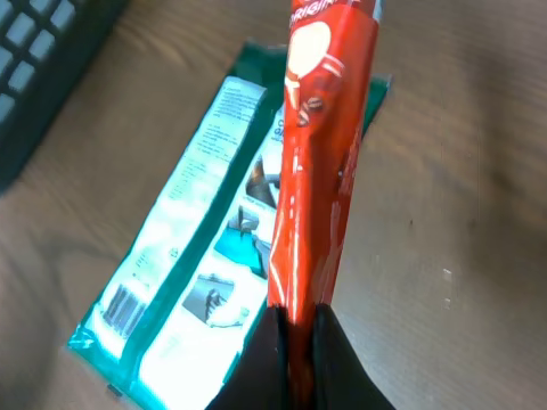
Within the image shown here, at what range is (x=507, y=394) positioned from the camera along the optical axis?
203mm

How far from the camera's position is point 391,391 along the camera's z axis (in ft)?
0.738

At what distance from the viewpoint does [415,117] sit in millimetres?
265

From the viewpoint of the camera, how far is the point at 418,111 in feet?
0.869

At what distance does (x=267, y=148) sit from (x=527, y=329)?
206 mm

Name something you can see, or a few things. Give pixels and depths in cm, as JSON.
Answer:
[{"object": "red sachet", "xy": [323, 148], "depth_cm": 8.7}]

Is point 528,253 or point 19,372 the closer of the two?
point 528,253

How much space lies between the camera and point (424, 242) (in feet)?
0.789

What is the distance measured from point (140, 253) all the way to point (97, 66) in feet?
0.755

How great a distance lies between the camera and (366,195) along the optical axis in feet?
0.863

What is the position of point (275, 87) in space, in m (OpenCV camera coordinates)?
(0.002, -0.096, 0.301)

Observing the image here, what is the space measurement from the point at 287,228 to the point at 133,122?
32.2cm

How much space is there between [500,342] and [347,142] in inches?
7.61

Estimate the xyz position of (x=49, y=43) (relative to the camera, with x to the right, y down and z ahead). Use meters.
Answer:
(-0.218, -0.157, 0.367)

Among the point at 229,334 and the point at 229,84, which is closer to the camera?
the point at 229,334

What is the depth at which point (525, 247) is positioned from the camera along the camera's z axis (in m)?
0.218

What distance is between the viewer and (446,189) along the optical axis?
9.61 inches

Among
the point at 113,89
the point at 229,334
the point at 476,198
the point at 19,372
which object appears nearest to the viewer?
the point at 476,198
